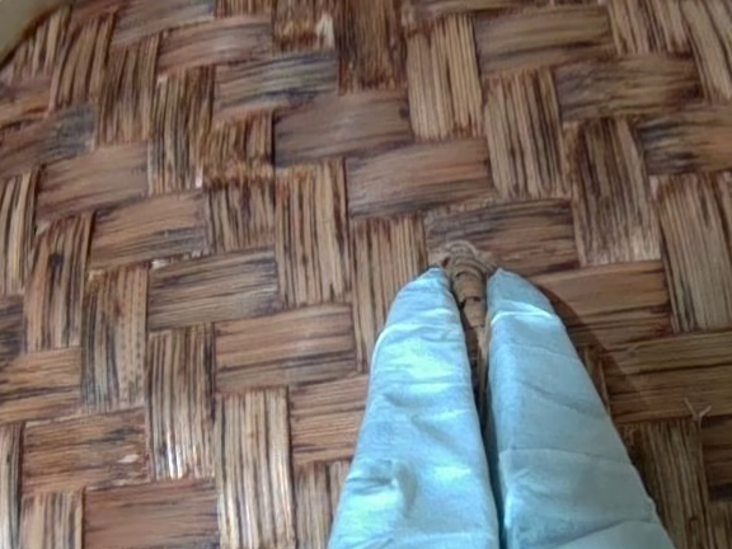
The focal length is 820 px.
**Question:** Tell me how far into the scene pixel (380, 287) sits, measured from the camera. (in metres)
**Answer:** roughly 0.170m

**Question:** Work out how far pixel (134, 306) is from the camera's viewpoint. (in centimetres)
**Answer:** roughly 18.2cm

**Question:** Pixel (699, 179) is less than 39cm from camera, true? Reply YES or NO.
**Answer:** YES

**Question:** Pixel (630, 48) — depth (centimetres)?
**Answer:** roughly 18.3cm

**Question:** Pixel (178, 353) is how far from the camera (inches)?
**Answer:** roughly 6.9in

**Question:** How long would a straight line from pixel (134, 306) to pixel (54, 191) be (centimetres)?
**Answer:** roughly 3.8cm

